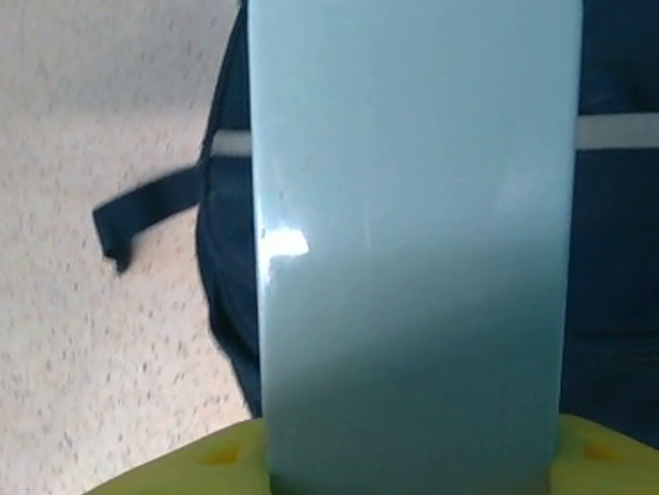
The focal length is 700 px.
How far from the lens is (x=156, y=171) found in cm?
43.4

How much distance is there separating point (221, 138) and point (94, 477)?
0.738ft

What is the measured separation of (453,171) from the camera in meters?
0.07

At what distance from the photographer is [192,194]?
1.347 ft

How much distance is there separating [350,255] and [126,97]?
42.2 cm

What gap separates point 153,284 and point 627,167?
0.30 m

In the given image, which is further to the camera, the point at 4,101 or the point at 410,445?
the point at 4,101

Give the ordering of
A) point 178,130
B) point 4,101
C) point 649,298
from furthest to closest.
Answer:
point 4,101 > point 178,130 > point 649,298

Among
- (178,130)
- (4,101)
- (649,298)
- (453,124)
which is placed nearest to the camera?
(453,124)

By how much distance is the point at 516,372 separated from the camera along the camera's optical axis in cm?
7.5

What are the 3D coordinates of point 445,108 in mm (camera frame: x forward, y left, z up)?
(69, -12, 14)

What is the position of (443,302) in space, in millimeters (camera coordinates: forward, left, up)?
(74, -12, -6)

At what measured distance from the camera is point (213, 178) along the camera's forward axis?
0.29m

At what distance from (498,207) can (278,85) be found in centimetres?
2.6

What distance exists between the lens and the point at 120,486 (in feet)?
0.25

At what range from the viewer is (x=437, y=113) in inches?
2.73

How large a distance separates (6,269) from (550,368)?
477mm

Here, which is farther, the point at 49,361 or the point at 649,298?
the point at 49,361

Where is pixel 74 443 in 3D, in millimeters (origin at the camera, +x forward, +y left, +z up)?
(424, 144, -111)

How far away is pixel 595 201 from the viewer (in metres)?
0.18

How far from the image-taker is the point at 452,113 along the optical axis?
0.07m

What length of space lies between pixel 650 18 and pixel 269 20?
154 millimetres

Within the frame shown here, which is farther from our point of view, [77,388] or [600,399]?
[77,388]
